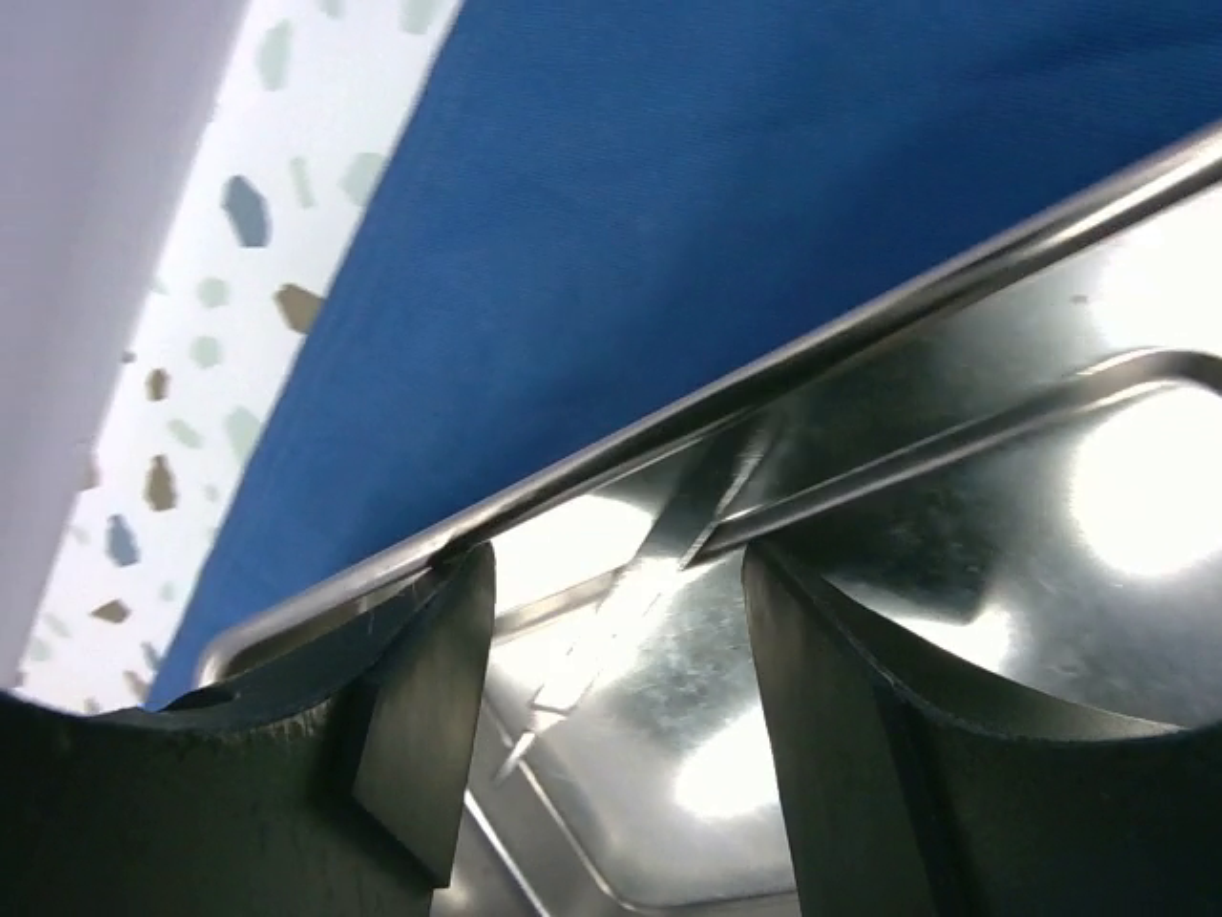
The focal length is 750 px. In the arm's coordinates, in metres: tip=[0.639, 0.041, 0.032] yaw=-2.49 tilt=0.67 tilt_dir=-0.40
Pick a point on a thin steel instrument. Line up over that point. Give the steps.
Thin steel instrument: at (640, 574)
Where the gripper would land: (628, 551)
Error right in the picture ≈ 0.002 m
Error up in the picture ≈ -0.006 m
Picture right, in the arm's axes = (cos(yaw), sin(yaw)) = (cos(-2.49), sin(-2.49)) = (-0.795, -0.606)
Picture up, in the arm's axes = (-sin(yaw), cos(yaw)) = (0.606, -0.795)
Move = error right * picture right + error up * picture up = 0.002 * (-0.795, -0.606) + (-0.006) * (0.606, -0.795) = (-0.005, 0.004) m
Target = tip + move = (0.639, 0.041) + (-0.005, 0.004) = (0.634, 0.045) m
Length of the move = sqrt((-0.005)^2 + 0.004^2) = 0.006 m
Lined up before moving (within 0.02 m)? 0.006 < 0.02, so yes
